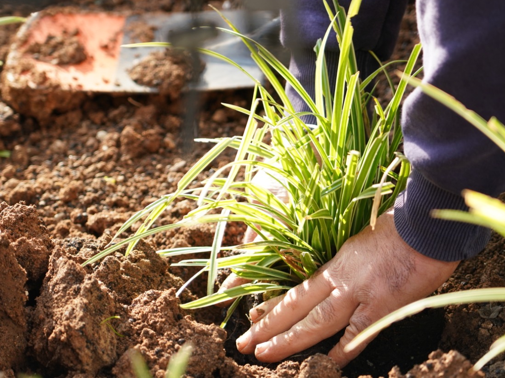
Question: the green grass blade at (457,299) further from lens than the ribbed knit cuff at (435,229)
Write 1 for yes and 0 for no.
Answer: 0

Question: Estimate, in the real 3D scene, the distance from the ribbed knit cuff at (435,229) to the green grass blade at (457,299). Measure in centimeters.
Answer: 15.1 cm

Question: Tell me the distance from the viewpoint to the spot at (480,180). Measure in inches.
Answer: 24.6 in

